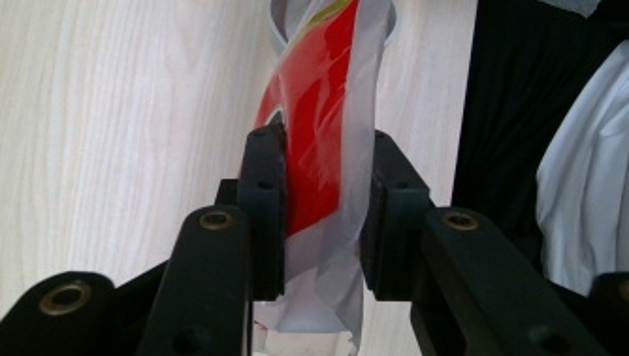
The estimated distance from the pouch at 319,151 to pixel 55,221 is three hundred forty-two millimetres.
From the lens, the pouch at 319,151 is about ninety-two millimetres away.
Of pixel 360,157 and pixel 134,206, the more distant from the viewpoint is pixel 134,206.
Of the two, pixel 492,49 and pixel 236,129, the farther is pixel 492,49.
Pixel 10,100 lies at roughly three hundred forty-five millimetres from the camera.
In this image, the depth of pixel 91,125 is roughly three hundred forty-eight millimetres.
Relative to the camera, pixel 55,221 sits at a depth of three hundred forty-four millimetres.
